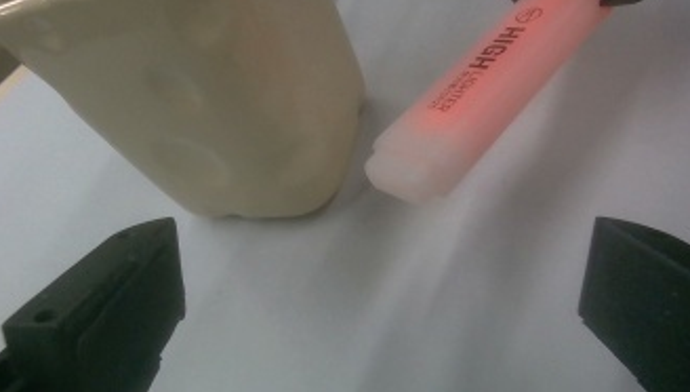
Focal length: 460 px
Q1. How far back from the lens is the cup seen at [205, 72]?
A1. I'd say 12.3 centimeters.

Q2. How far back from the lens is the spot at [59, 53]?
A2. I'd say 12.5 centimeters.

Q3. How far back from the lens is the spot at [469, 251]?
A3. I'd say 15.5 centimeters.

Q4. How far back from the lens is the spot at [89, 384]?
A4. I'd say 6.0 centimeters.

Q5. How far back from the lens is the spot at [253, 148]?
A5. I'd say 14.7 centimeters.

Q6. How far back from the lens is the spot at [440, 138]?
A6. I'd say 11.5 centimeters.

